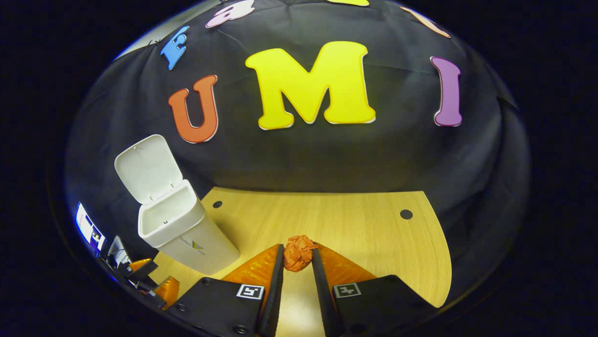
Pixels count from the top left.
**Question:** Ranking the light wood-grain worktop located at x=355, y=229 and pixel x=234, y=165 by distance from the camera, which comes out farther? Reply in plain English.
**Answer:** Between the light wood-grain worktop located at x=355, y=229 and pixel x=234, y=165, the one lying at greater depth is pixel x=234, y=165.

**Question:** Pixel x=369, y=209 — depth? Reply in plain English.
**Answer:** In camera coordinates, pixel x=369, y=209 has a depth of 21.2 in.

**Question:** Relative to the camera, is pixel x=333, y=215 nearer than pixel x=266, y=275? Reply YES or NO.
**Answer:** NO

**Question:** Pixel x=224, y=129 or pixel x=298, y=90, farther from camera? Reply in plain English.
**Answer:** Of the pair pixel x=224, y=129 and pixel x=298, y=90, the one farther out is pixel x=224, y=129.

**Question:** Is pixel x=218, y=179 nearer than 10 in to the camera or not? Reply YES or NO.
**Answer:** NO

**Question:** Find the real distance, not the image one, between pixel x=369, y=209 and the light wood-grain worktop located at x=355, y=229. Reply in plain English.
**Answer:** A straight line from pixel x=369, y=209 to the light wood-grain worktop located at x=355, y=229 would be 4.6 in long.

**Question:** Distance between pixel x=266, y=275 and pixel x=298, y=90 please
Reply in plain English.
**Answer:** The estimated distance from pixel x=298, y=90 to pixel x=266, y=275 is 18.0 in.

